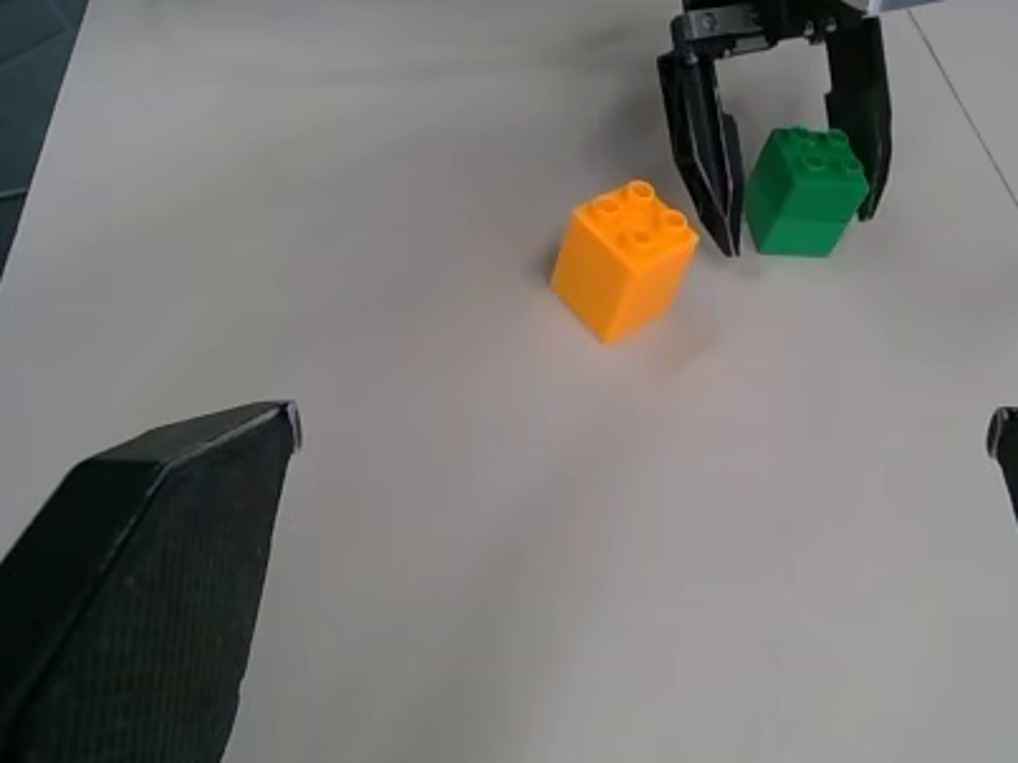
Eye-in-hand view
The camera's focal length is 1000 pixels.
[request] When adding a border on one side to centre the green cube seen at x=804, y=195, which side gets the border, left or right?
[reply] Right.
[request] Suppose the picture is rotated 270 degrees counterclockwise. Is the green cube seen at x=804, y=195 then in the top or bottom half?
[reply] Bottom.
